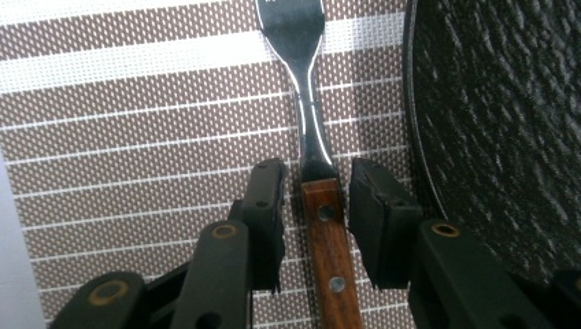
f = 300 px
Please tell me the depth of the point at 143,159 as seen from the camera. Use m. 0.110 m.
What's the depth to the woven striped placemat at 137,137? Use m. Approximately 0.109 m.
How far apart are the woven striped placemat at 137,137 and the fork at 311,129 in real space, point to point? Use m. 0.064 m
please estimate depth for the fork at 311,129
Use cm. 11.0 cm or so.
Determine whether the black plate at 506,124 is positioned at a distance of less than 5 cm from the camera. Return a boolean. false
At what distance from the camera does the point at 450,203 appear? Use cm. Depth: 9.9 cm.
